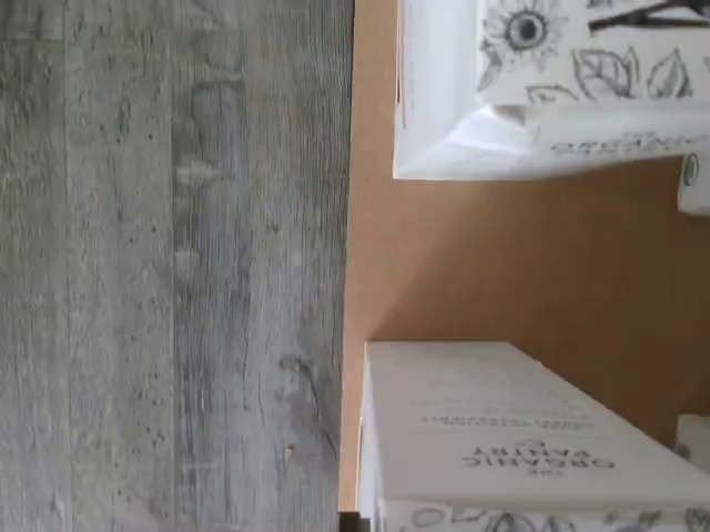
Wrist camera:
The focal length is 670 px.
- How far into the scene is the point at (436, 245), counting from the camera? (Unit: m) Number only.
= 0.296
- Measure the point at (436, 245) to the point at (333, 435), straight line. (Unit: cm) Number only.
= 13.8
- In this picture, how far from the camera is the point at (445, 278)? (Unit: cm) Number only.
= 29.7
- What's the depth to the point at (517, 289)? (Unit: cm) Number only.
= 29.7
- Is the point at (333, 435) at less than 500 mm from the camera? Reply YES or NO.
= YES
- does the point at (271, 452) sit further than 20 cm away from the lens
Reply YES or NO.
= YES
